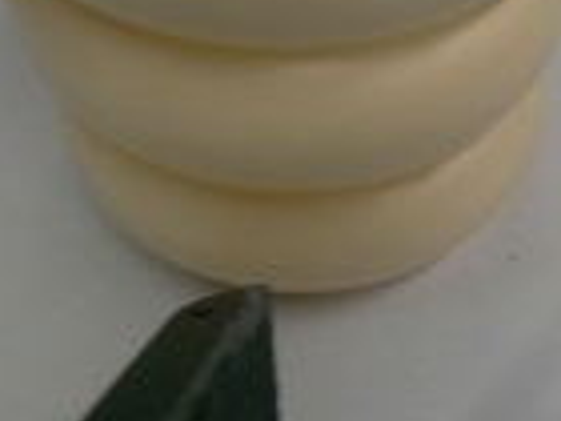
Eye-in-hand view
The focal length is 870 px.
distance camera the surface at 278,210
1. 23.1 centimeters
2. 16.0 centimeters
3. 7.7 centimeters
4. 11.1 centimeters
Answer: 2
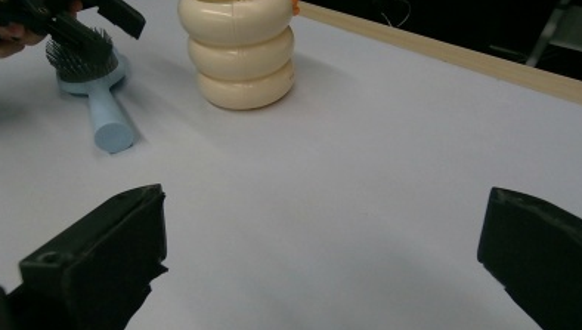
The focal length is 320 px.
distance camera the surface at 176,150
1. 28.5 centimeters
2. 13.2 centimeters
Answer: 1
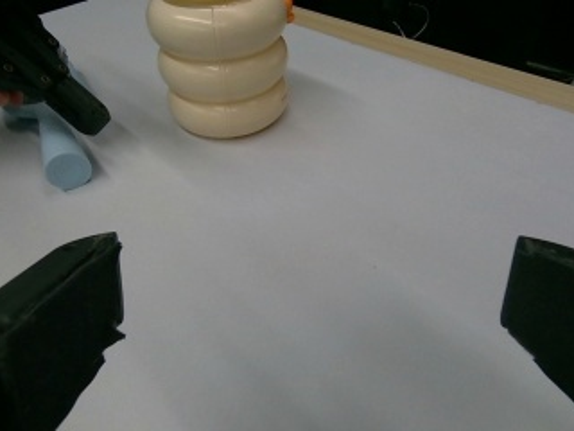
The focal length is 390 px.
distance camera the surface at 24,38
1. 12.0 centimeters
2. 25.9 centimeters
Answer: 2
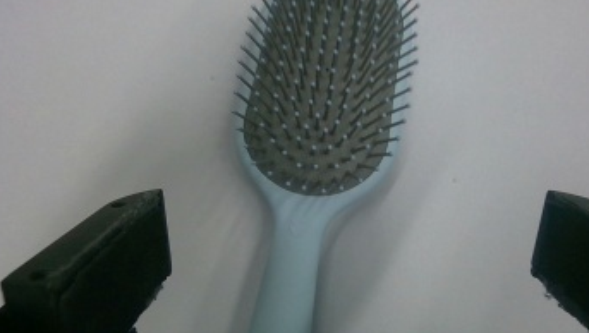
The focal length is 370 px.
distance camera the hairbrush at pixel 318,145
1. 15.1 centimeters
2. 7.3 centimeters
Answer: 1
